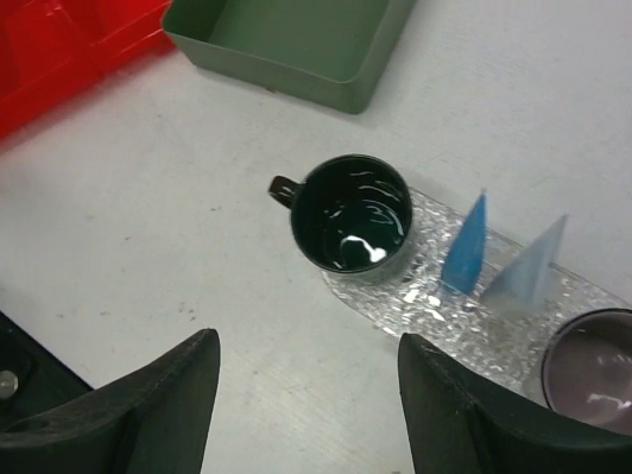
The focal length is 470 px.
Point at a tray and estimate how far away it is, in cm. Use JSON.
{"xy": [322, 52], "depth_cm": 45.4}
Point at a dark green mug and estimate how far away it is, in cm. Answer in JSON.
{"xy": [351, 219], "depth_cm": 41.3}
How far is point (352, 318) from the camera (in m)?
0.411
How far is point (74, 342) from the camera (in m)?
0.475
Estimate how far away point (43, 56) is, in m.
0.534
